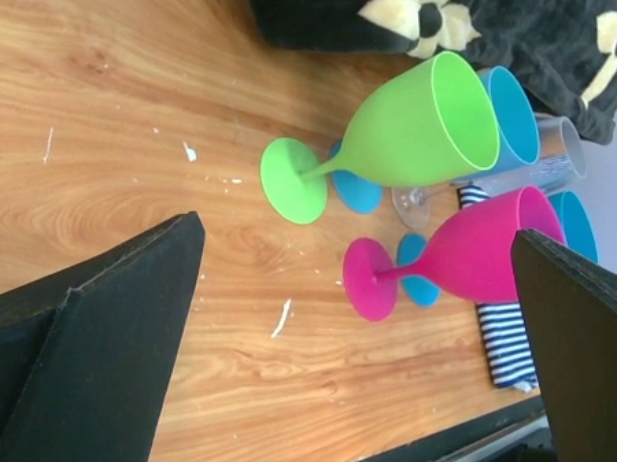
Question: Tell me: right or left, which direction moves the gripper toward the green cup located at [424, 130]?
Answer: right

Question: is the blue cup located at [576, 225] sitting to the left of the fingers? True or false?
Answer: false

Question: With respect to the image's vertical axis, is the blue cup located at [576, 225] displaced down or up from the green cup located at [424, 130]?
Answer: down

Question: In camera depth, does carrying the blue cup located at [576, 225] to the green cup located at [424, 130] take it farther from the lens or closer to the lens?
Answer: closer

